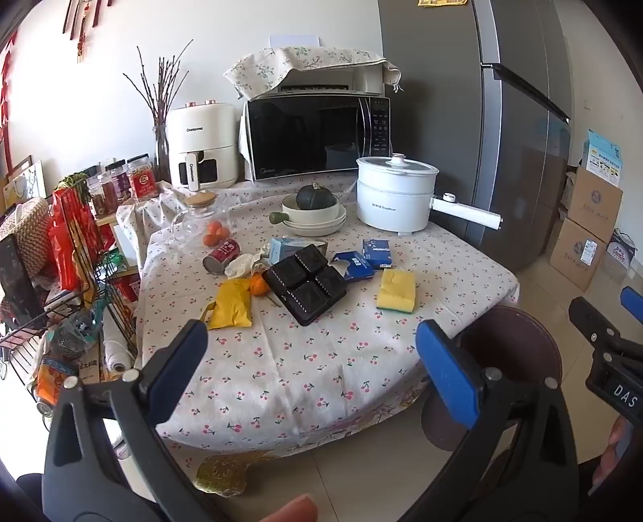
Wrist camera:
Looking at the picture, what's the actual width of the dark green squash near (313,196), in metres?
~0.094 metres

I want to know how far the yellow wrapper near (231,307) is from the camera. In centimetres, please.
~39.4 centimetres

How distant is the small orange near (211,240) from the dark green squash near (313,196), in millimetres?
~285 millimetres

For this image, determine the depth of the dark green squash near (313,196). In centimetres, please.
~61.3 centimetres

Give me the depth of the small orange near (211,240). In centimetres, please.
~59.8 centimetres

